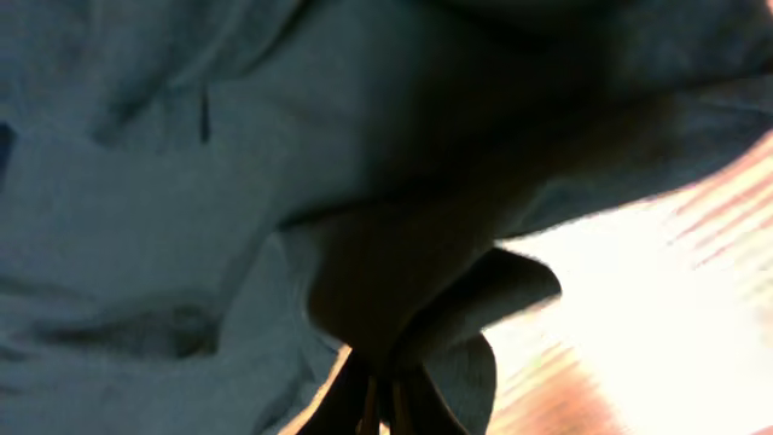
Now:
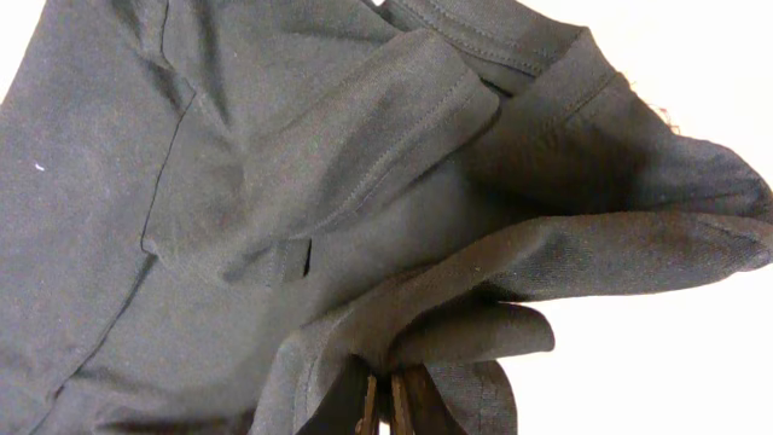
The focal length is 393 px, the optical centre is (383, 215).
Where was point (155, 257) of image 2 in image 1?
[12, 126]
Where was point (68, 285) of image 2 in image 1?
out of view
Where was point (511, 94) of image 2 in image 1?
out of view
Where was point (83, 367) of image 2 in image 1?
out of view
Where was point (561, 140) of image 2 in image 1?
out of view
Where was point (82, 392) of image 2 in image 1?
out of view
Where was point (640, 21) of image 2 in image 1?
out of view
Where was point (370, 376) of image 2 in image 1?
on the gripper
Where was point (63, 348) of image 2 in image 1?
out of view
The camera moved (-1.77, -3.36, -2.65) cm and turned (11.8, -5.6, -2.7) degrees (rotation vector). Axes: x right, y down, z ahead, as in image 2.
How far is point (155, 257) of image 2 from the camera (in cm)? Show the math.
Match in image 1: (12, 126)
Lens distortion: small
Corrected for the turn = (12, 126) rotated by (-11.8, 5.6, 2.7) degrees = (89, 198)
Parallax in x = 89 − 155 = -66 px
Pixels from centre = 89 − 383 = -294 px
Depth = (focal length × move right − pixels from centre × move ahead) / parallax = (393 × (-1.77) − (-294) × (-2.65)) / (-66) = (-695.61 − 779.1) / (-66) = -1474.71 / (-66) = 22.3 cm
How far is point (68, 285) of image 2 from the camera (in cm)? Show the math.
Match in image 1: out of view, so can't triangulate
Depth by eye ≈ 24.2 cm
